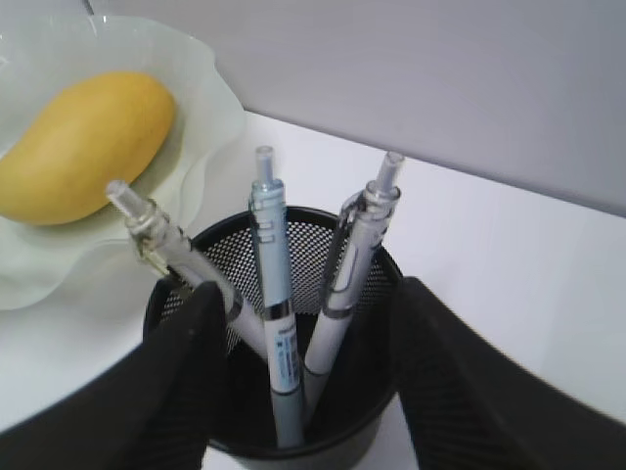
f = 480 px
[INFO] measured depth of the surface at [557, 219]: 10.5 inches
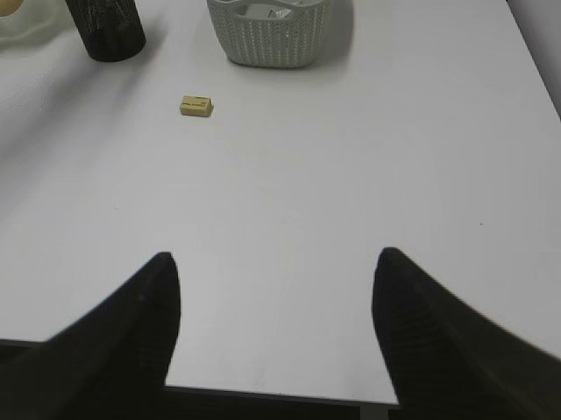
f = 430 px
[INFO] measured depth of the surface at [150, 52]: 22.2 inches
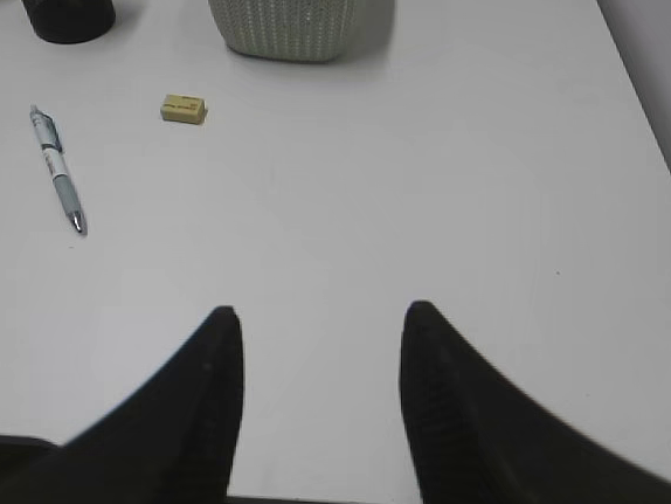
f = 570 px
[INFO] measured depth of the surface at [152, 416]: 3.1 inches
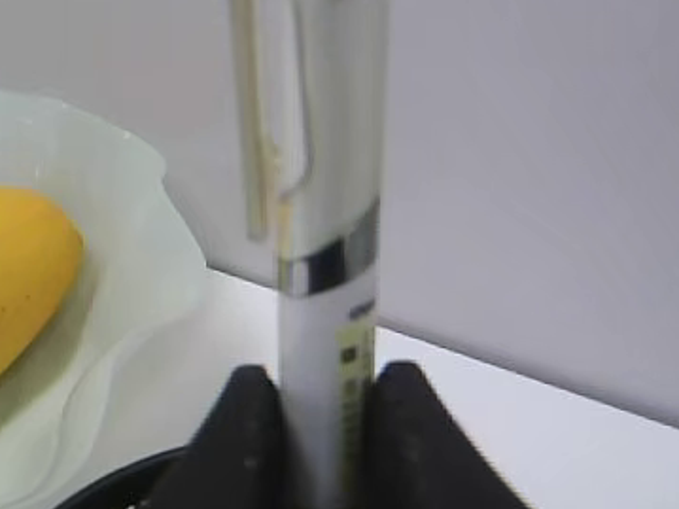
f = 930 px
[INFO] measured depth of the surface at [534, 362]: 11.5 inches
